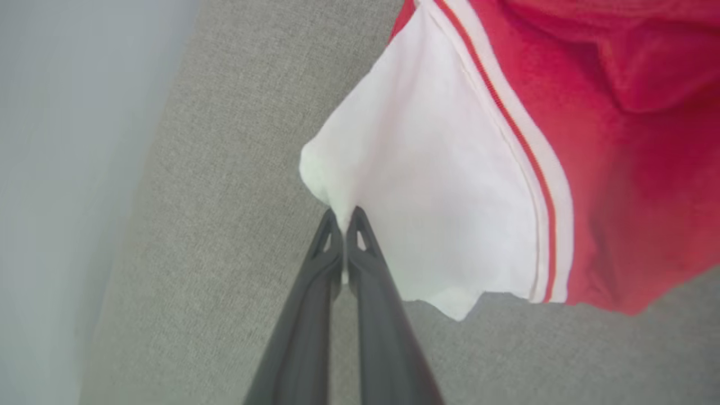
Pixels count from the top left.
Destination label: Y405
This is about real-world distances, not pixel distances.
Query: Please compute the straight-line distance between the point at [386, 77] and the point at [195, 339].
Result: 20.7 centimetres
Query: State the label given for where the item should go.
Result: The destination label is Y405.
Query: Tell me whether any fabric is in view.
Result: Yes, there is.
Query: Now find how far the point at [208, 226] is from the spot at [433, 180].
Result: 14.8 centimetres
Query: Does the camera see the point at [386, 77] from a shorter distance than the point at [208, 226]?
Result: Yes
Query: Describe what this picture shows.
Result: A gripper's two dark fingers are at the edge of a red and white piece of cloth lying on a gray textured surface.
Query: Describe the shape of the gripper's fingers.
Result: They are long and taper to narrow tips.
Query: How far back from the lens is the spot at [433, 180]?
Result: 13.3 centimetres
